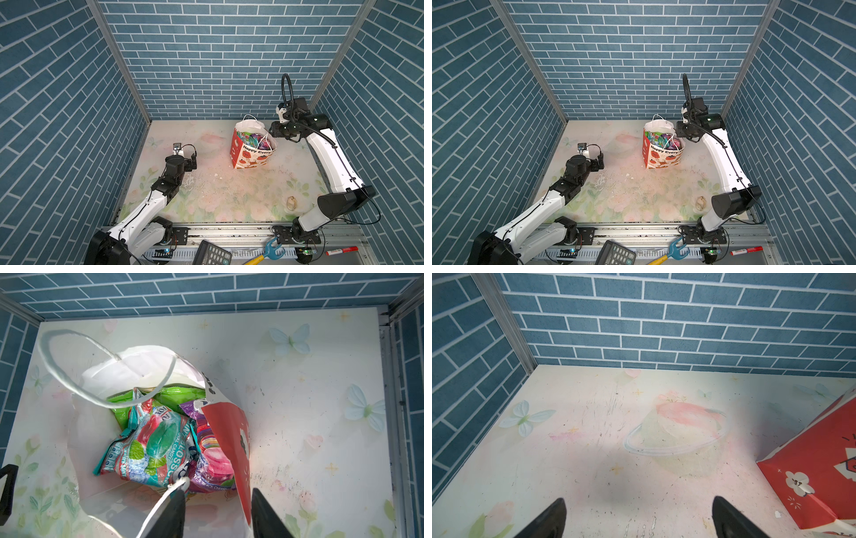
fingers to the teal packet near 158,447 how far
128 millimeters from the fingertips.
